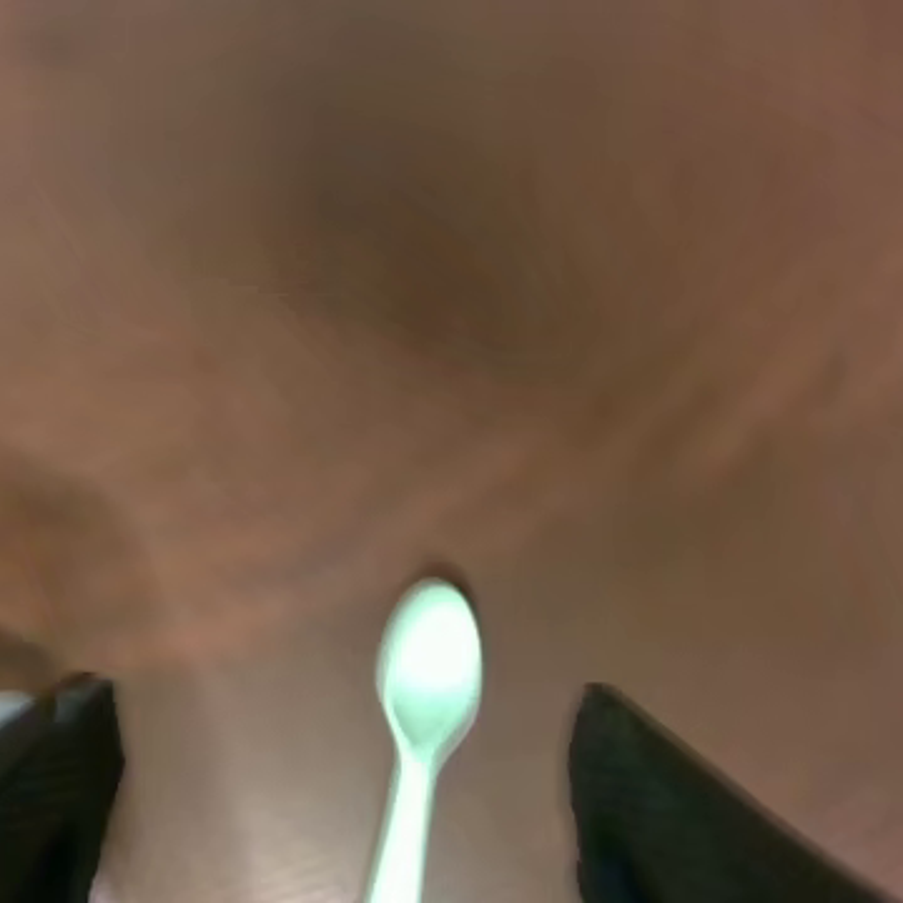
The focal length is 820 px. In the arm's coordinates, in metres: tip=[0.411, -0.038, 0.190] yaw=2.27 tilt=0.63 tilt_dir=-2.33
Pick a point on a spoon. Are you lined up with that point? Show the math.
Spoon: pixel (427, 673)
Where the gripper would land if lowered vertically: (380, 655)
Gap right in the image ≈ 0.016 m
Gap up in the image ≈ -0.006 m
Image right, in the arm's axes = (cos(yaw), sin(yaw)) = (cos(2.27), sin(2.27)) = (-0.644, 0.765)
Image up, in the arm's axes = (-sin(yaw), cos(yaw)) = (-0.765, -0.644)
Move = gap right × image right + gap up × image up = 0.016 × (-0.644, 0.765) + (-0.006) × (-0.765, -0.644) = (-0.006, 0.016) m
New position = tip + move = (0.411, -0.038) + (-0.006, 0.016) = (0.405, -0.022) m
Length of the move = √((-0.006)² + 0.016²) = 0.017 m
Lined up (within 0.02 m)? 0.017 < 0.02, so yes
